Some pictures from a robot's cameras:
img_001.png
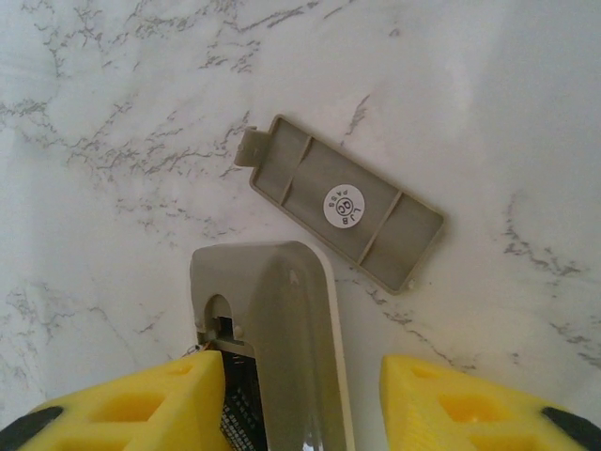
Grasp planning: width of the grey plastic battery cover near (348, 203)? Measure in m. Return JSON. {"answer_m": 0.023}
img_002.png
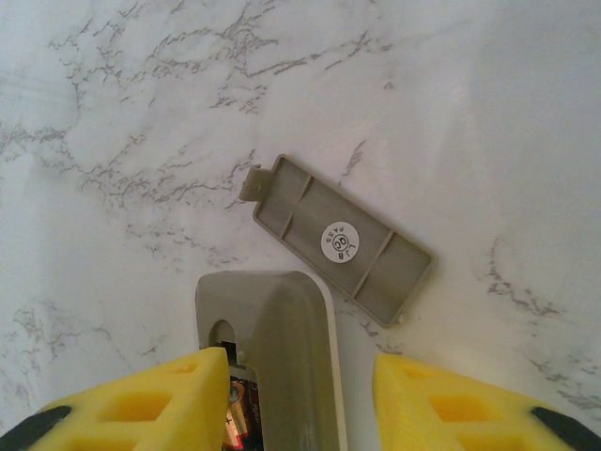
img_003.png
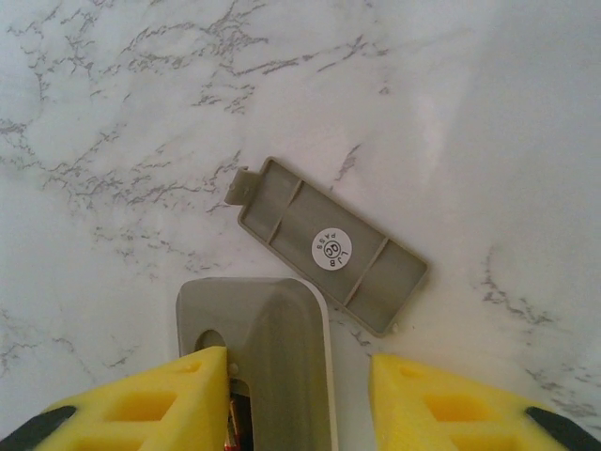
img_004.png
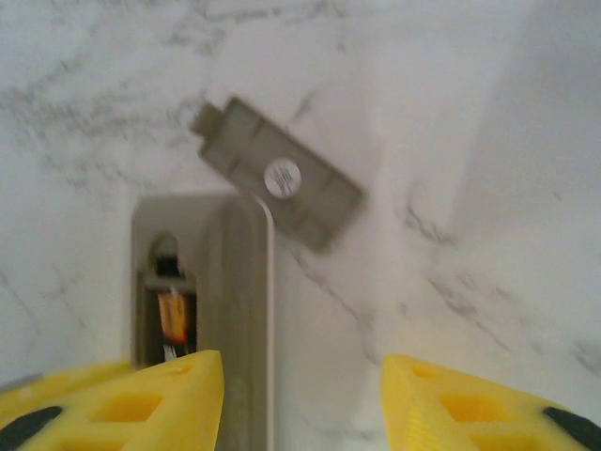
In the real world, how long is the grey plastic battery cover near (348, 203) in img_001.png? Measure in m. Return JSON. {"answer_m": 0.057}
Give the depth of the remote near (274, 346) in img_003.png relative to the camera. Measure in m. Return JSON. {"answer_m": 0.088}
